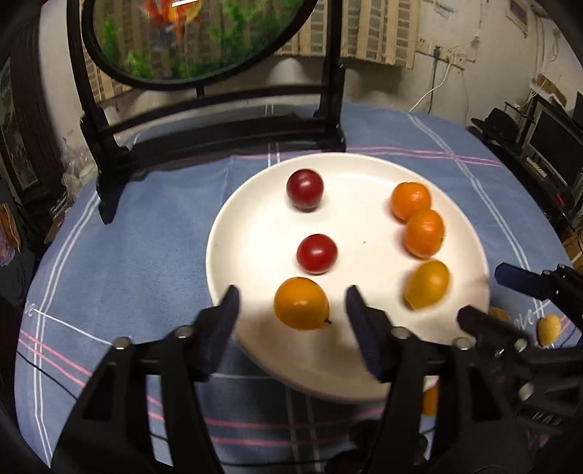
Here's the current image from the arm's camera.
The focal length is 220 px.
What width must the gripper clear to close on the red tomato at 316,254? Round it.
3 cm
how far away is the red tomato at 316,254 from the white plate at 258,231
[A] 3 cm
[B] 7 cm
B
